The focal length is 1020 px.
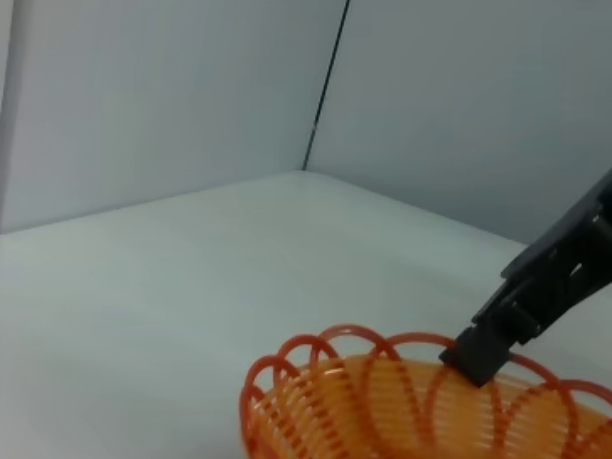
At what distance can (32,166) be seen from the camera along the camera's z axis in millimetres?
595

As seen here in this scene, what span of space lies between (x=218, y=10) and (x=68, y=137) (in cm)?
15.9

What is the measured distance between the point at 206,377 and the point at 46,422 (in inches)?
3.67

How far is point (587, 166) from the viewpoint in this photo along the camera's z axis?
839 mm

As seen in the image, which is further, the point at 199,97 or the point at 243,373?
the point at 199,97

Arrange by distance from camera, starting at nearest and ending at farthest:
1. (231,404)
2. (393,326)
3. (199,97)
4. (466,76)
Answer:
(231,404) < (393,326) < (199,97) < (466,76)

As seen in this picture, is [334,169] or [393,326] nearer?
[393,326]

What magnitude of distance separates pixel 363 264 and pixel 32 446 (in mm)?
351

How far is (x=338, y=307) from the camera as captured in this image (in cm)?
60.2

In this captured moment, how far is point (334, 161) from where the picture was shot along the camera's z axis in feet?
3.03

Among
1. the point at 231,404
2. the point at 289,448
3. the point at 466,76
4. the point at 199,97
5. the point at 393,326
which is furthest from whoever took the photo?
the point at 466,76

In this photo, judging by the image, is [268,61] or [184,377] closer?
[184,377]

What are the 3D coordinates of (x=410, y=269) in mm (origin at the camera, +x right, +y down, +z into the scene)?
(71, 27, 710)

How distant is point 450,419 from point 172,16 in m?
0.37

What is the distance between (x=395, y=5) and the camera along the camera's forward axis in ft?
2.88

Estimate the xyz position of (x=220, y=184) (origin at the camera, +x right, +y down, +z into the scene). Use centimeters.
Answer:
(-6.7, -3.5, 79.9)

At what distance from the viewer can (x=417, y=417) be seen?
15.46 inches

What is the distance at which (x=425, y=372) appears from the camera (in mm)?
395

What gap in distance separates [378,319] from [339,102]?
351mm

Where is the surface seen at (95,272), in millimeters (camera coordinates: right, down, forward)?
(-116, 24, 561)

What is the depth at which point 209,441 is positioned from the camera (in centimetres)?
41.4

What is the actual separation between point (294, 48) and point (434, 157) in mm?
155

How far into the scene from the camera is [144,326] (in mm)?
507
